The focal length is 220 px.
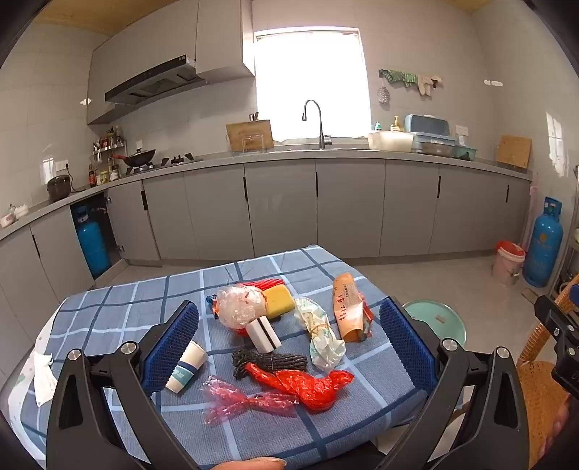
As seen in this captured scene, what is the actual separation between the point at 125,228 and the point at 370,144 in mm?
2027

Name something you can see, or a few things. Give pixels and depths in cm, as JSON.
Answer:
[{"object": "checked counter", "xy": [119, 311], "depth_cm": 42.9}]

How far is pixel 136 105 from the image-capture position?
5.193 ft

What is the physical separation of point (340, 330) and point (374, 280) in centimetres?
107.9

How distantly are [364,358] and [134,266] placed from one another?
2.04 metres

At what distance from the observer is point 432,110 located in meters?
1.45

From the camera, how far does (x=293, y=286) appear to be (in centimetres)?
52.8

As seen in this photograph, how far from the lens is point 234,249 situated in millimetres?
1514

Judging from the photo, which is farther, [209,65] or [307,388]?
[209,65]

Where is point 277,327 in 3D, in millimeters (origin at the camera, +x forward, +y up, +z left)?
(407, -174, 19)

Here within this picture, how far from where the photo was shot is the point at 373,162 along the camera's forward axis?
1.20m

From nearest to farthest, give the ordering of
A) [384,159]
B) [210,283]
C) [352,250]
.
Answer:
1. [210,283]
2. [384,159]
3. [352,250]

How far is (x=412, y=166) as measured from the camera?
3.871 ft

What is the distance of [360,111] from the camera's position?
5.164 ft

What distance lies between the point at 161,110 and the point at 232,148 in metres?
0.93

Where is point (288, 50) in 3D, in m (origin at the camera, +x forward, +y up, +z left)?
(1.408, 1.585, -0.018)

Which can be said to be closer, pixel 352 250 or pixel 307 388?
pixel 307 388

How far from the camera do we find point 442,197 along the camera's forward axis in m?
1.23
